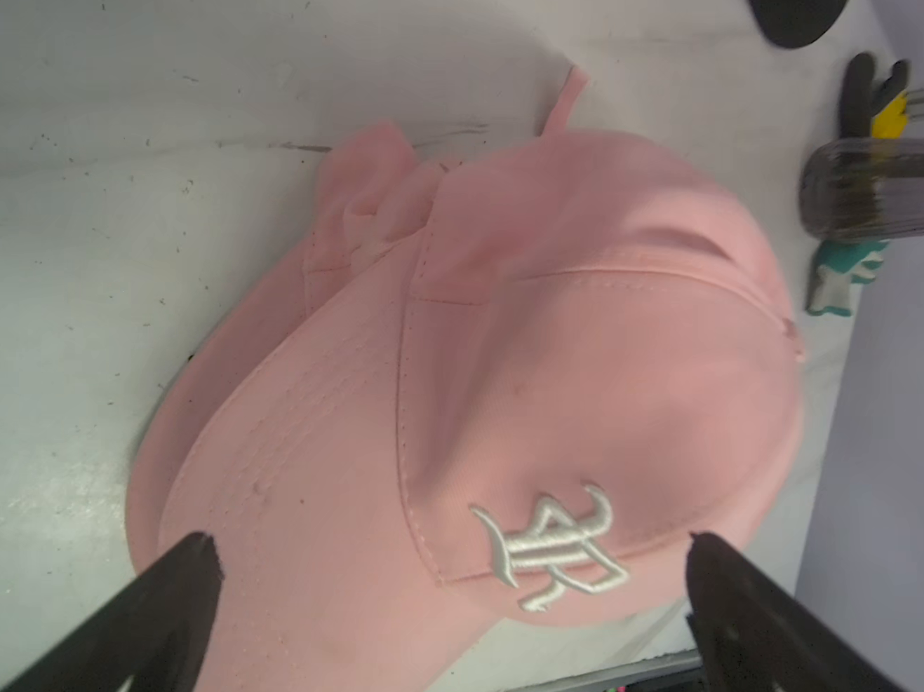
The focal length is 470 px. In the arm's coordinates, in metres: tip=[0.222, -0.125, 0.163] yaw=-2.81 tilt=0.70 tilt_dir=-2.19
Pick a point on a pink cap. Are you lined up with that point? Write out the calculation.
Pink cap: at (465, 279)
Where the gripper would land if lowered straight down: (326, 433)
Gap right in the image ≈ 0.042 m
Gap up in the image ≈ 0.049 m
Image right, in the arm's axes = (cos(yaw), sin(yaw)) = (cos(-2.81), sin(-2.81)) = (-0.946, -0.326)
Image up, in the arm's axes = (-sin(yaw), cos(yaw)) = (0.326, -0.946)
Move = gap right · image right + gap up · image up = 0.042 · (-0.946, -0.326) + 0.049 · (0.326, -0.946) = (-0.024, -0.060) m
Target = tip + move = (0.222, -0.125) + (-0.024, -0.060) = (0.198, -0.185) m
Distance to move = √((-0.024)² + (-0.060)²) = 0.065 m
Lined up (within 0.02 m)? 0.065 ≥ 0.02, so no
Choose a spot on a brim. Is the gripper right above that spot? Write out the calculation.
Brim: at (339, 629)
Where the gripper would land if lowered straight down: (326, 433)
Gap right in the image ≈ 0.001 m
Gap up in the image ≈ -0.064 m
Image right, in the arm's axes = (cos(yaw), sin(yaw)) = (cos(-2.81), sin(-2.81)) = (-0.946, -0.326)
Image up, in the arm's axes = (-sin(yaw), cos(yaw)) = (0.326, -0.946)
Move = gap right · image right + gap up · image up = 0.001 · (-0.946, -0.326) + (-0.064) · (0.326, -0.946) = (-0.022, 0.060) m
Target = tip + move = (0.222, -0.125) + (-0.022, 0.060) = (0.200, -0.065) m
Distance to move = √((-0.022)² + 0.060²) = 0.064 m
Lined up (within 0.02 m)? 0.064 ≥ 0.02, so no
